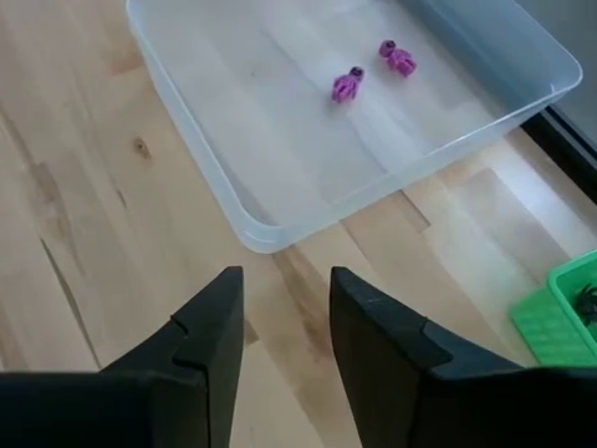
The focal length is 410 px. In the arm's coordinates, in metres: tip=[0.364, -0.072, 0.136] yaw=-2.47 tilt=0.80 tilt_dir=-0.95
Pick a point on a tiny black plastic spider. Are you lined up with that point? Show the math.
Tiny black plastic spider: pixel (588, 305)
Where the gripper would land, going straight down: (260, 359)
Error right in the picture ~ 0.217 m
Error up in the picture ~ 0.036 m
Picture right, in the arm's axes = (cos(yaw), sin(yaw)) = (cos(-2.47), sin(-2.47)) = (-0.783, -0.622)
Picture up, in the arm's axes = (-sin(yaw), cos(yaw)) = (0.622, -0.783)
Move = error right * picture right + error up * picture up = 0.217 * (-0.783, -0.622) + 0.036 * (0.622, -0.783) = (-0.148, -0.163) m
New position = tip + move = (0.364, -0.072) + (-0.148, -0.163) = (0.216, -0.235) m
Distance to move = sqrt((-0.148)**2 + (-0.163)**2) = 0.220 m
Lined up (within 0.02 m)? 0.220 >= 0.02, so no
